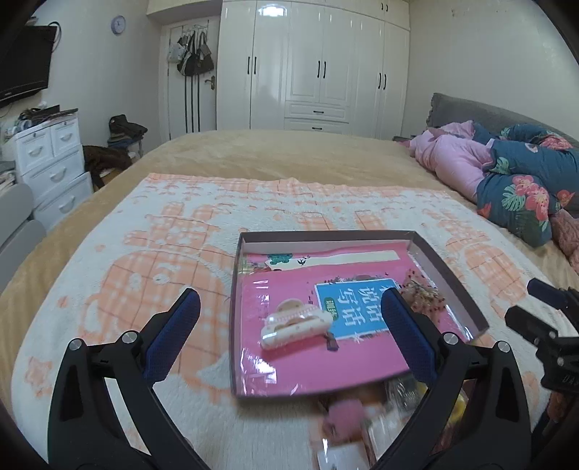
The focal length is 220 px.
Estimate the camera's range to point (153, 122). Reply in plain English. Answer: 94.3 inches.
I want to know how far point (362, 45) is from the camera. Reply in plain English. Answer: Looks like 74.6 inches.
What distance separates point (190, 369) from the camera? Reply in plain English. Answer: It's roughly 6.7 inches from the lens.
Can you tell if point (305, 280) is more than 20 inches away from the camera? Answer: no
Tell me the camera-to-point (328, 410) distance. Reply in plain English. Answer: It's about 5.3 inches away.
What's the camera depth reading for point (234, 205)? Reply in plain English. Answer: Point (234, 205) sits about 18.0 inches away.
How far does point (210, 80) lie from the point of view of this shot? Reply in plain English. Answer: About 93.3 inches from the camera.
